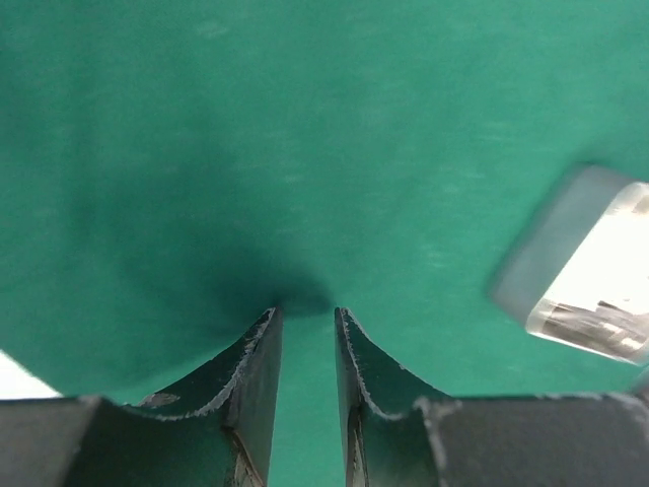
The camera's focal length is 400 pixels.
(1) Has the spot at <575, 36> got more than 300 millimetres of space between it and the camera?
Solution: No
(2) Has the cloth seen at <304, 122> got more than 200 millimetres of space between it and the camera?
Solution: No
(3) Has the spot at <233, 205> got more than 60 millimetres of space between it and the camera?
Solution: Yes
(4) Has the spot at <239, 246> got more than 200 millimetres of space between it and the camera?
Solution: No
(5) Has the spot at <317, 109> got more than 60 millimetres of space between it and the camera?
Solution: Yes
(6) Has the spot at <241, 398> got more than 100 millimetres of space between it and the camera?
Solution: No
